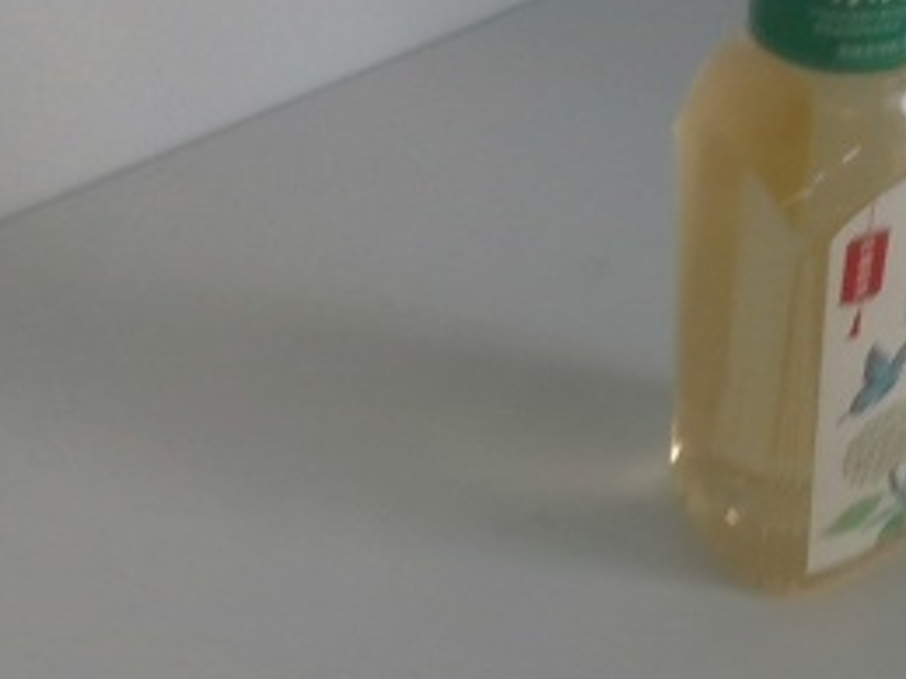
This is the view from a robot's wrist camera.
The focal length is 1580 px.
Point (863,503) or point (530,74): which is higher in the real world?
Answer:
Point (863,503)
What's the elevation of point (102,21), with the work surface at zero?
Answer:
2.4 in
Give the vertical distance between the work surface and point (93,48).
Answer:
2.1 in
